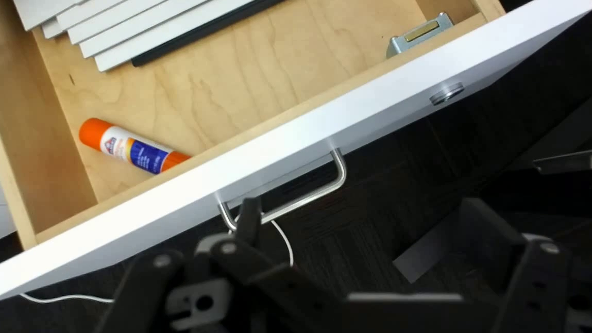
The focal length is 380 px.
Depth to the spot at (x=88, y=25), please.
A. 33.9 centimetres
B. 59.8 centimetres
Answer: A
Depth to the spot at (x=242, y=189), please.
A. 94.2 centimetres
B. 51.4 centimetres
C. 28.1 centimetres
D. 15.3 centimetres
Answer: C
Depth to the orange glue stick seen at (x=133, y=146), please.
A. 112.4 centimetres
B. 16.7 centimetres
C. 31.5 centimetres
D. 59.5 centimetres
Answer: C
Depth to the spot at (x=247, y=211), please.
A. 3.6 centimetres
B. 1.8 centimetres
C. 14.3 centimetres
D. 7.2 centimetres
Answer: C
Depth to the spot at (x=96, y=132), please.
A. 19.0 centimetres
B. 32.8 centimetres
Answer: B
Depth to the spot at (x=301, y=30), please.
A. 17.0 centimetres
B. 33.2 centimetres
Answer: B
